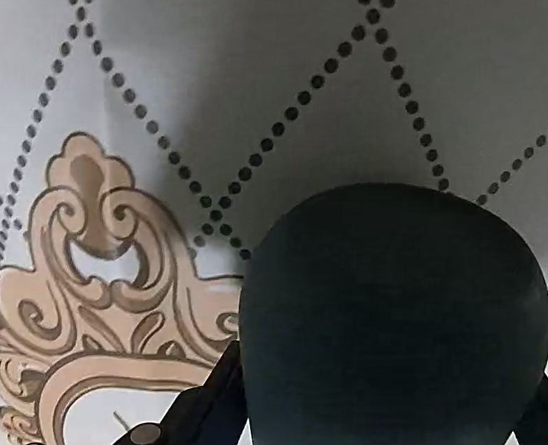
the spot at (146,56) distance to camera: 10 cm
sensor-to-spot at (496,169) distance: 11 cm
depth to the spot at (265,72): 10 cm
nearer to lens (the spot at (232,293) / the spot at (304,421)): the spot at (304,421)
